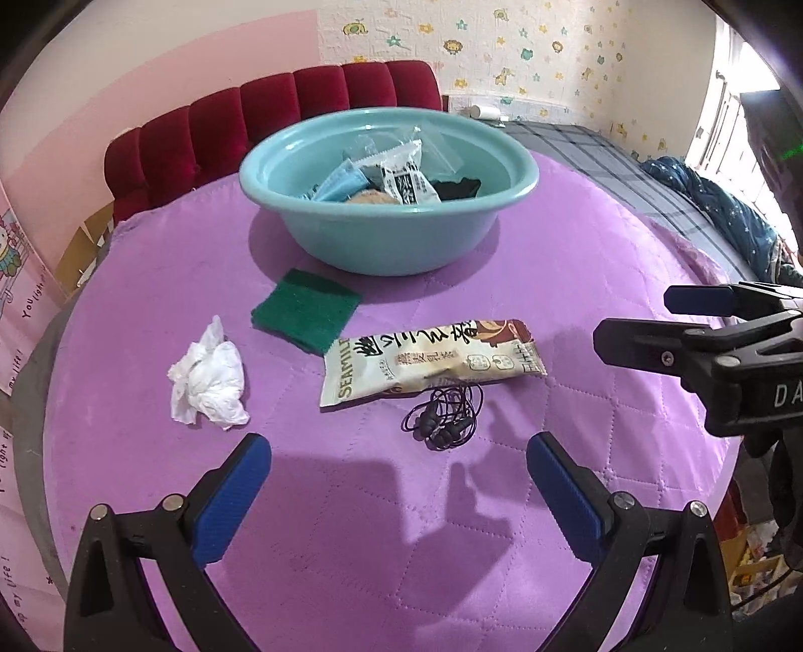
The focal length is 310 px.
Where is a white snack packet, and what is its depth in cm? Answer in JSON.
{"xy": [466, 351], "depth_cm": 20.2}
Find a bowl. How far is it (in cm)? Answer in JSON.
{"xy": [361, 238], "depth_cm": 19.7}
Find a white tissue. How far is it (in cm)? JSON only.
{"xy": [207, 379], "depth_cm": 16.0}
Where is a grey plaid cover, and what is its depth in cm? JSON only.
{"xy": [578, 148], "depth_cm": 108.8}
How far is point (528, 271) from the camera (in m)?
0.272
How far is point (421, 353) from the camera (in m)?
0.196
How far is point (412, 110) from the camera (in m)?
0.303
